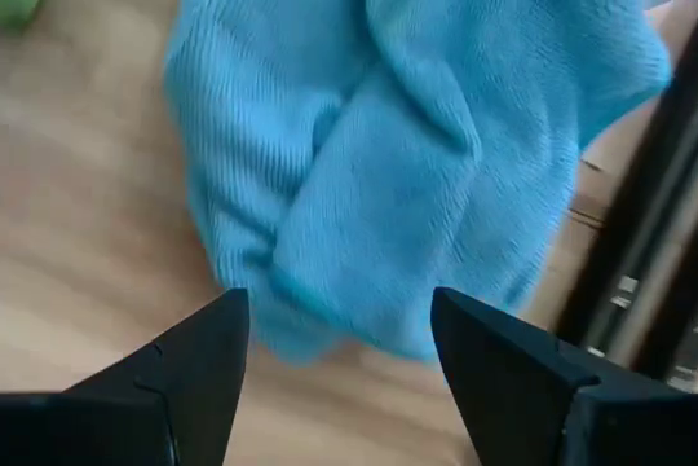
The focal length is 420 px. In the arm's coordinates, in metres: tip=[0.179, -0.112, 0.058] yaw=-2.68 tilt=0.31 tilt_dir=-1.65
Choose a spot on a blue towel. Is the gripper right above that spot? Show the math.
Blue towel: at (402, 168)
Going straight down, the gripper lands at: (319, 276)
Error right in the image ≈ 0.027 m
Error up in the image ≈ 0.037 m
Image right, in the arm's axes = (cos(yaw), sin(yaw)) = (cos(-2.68), sin(-2.68)) = (-0.895, -0.445)
Image up, in the arm's axes = (-sin(yaw), cos(yaw)) = (0.445, -0.895)
Move = error right × image right + error up × image up = 0.027 × (-0.895, -0.445) + 0.037 × (0.445, -0.895) = (-0.008, -0.045) m
Goal = tip + move = (0.179, -0.112) + (-0.008, -0.045) = (0.171, -0.157) m
Length of the move = √((-0.008)² + (-0.045)²) = 0.046 m
Lined up (within 0.02 m)? 0.046 ≥ 0.02, so no
